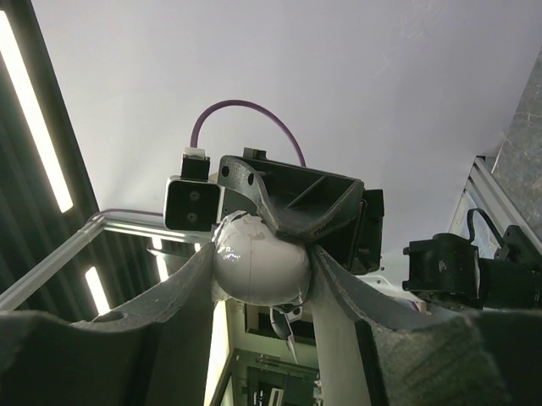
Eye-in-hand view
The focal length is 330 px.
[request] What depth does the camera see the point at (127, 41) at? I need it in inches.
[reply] 26.8 inches
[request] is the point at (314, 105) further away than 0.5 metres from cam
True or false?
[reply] True
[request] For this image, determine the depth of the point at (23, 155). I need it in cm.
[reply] 217.1 centimetres
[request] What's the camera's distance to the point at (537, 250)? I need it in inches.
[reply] 16.7 inches
